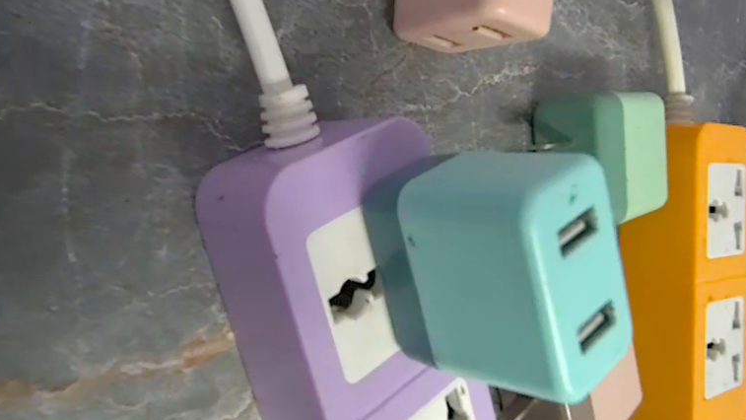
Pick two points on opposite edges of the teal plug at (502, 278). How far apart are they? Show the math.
Real size: about 4.9 cm
Edges: (382, 278), (624, 278)
Size in pixels = 624 - 382 = 242 px
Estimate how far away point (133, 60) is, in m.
0.147
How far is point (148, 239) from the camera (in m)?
0.149
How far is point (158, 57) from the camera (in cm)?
15.1
